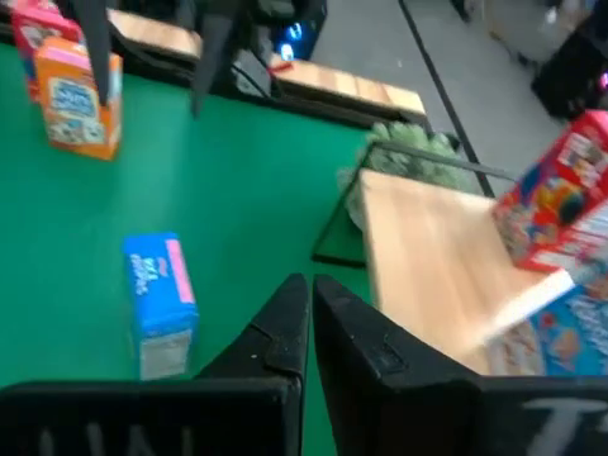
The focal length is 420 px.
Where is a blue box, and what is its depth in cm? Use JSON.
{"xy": [606, 331], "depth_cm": 21.5}
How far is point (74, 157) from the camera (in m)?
0.499
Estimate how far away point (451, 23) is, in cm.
387.1
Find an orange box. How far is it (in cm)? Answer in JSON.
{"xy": [82, 122], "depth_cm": 46.9}
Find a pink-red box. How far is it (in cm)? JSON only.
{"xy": [37, 20], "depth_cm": 45.8}
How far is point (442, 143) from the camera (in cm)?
48.8
